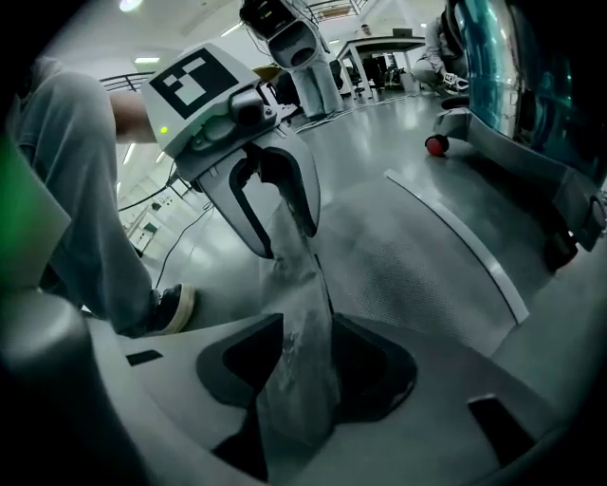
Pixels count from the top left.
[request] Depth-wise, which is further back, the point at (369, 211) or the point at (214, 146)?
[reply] The point at (369, 211).
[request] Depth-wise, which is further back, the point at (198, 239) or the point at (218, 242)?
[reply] The point at (198, 239).
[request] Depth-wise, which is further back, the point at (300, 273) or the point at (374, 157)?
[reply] The point at (374, 157).
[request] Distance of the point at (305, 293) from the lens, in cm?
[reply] About 16.7 cm.
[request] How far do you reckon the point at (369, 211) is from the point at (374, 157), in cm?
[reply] About 20.3 cm.
